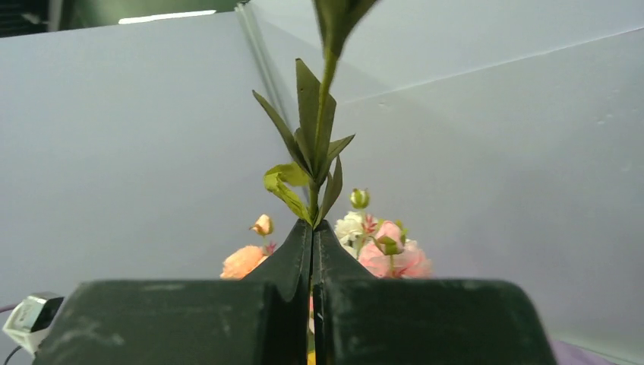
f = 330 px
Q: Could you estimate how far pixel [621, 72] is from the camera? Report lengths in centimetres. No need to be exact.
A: ~45 centimetres
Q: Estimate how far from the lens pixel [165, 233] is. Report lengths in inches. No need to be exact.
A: ~31 inches
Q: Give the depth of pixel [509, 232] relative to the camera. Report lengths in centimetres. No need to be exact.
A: ~67 centimetres
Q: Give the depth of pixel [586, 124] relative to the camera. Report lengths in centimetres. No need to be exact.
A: ~50 centimetres
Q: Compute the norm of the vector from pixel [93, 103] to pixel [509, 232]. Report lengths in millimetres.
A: ~926 millimetres
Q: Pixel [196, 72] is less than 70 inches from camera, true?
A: yes
